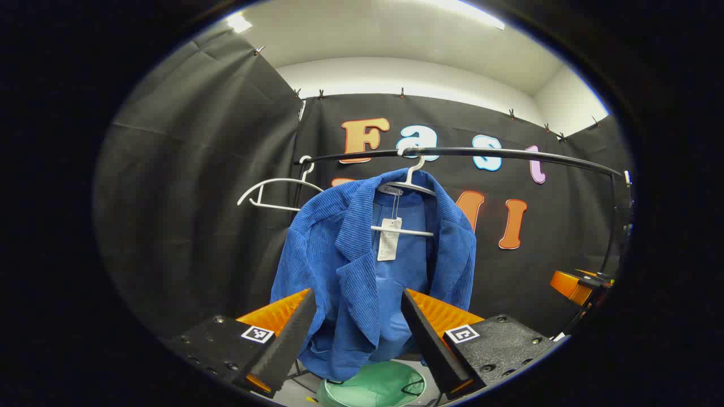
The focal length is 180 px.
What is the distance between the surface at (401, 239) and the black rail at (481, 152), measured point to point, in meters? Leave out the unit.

0.251

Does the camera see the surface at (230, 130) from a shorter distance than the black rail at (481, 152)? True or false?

False

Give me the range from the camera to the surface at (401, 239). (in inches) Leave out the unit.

14.2

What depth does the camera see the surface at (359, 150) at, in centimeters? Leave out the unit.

92.0

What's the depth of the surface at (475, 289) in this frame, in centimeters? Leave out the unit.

68.4

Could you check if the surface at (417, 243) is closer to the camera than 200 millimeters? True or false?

False

